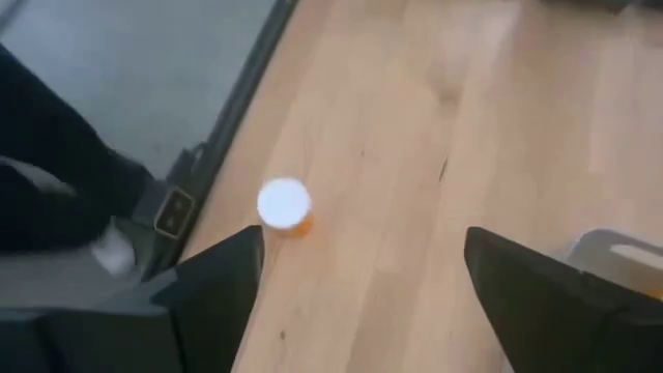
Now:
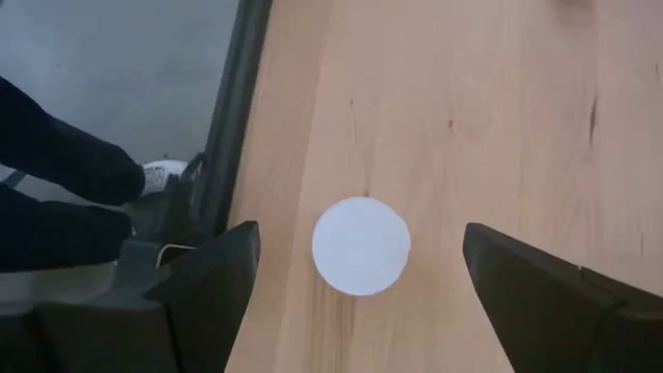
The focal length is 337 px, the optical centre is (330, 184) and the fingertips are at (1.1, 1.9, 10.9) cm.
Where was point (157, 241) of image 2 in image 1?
[168, 183]
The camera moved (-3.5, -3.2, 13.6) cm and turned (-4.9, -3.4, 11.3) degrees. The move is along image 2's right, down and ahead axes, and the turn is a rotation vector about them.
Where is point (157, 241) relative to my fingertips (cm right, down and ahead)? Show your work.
Match in image 1: (168, 183)
Lens distortion: small
Corrected for the turn = (168, 183) rotated by (4.9, 3.4, -11.3) degrees = (192, 184)
Parallax in y = 184 - 241 = -57 px
Pixels from centre = 184 - 184 = 0 px
Depth = (focal length · move down - pixels from centre · move ahead) / parallax = (337 · (-3.2) - 0 · 13.6) / (-57) = (-1078.4 - 0) / (-57) = -1078.4 / (-57) = 18.9 cm
Right of the camera = (x - centre x) · depth / focal length = (157 - 330) · 18.9 / 337 = -9.7 cm
Down from the camera = (y - centre y) · depth / focal length = (241 - 184) · 18.9 / 337 = 3.2 cm
From the fingertips = (right, down, depth) - fingertips = (-9.7, 3.2, 18.9) - (1.1, 1.9, 10.9) = (-10.8, 1.3, 8.0) cm
If I closed now, would that point be between the fingertips? no
